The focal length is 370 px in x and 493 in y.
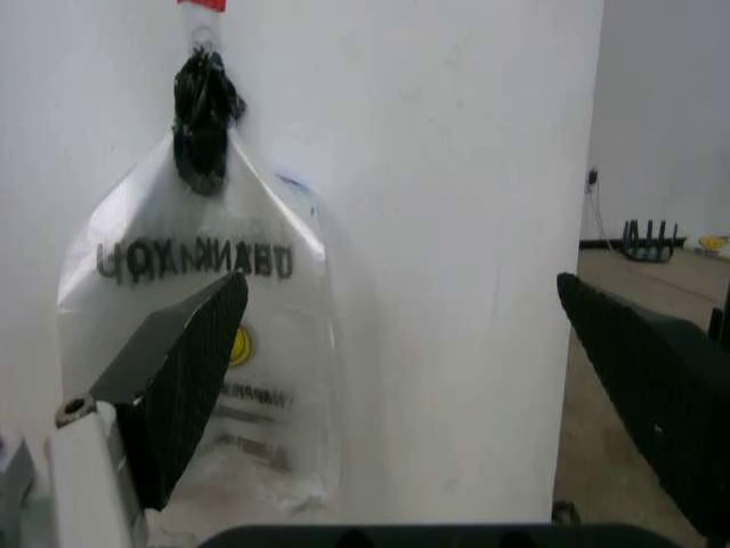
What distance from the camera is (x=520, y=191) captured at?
50.9 centimetres

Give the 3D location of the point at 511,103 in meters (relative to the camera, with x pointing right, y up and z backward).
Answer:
(0.199, 0.173, -0.488)

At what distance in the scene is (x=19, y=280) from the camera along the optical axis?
0.489 metres

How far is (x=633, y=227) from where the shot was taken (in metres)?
2.386

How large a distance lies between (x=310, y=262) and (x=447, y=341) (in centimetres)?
22.8

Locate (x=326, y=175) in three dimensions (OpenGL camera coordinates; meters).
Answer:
(-0.045, 0.102, -0.489)

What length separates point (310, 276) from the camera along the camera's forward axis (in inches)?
17.09

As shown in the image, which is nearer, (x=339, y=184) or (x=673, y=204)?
(x=339, y=184)

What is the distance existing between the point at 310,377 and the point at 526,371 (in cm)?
32.5

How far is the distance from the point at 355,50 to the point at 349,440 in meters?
0.404

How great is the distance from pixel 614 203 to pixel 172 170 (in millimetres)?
2680

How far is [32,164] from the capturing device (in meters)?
0.466

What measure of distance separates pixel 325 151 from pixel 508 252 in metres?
0.274

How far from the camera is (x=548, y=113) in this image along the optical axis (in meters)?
0.494

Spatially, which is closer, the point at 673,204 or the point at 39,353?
the point at 39,353

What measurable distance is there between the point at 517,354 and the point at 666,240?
2.584 m

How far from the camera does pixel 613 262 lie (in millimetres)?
2329

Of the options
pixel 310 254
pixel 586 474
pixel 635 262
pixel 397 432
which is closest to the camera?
pixel 310 254

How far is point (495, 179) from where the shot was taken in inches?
19.85

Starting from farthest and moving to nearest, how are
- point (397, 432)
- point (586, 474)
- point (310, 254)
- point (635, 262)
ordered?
point (635, 262) → point (586, 474) → point (397, 432) → point (310, 254)

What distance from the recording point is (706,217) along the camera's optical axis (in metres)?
2.411

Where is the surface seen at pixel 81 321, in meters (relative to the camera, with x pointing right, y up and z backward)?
(-0.312, -0.036, -0.410)

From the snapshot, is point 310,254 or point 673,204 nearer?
point 310,254
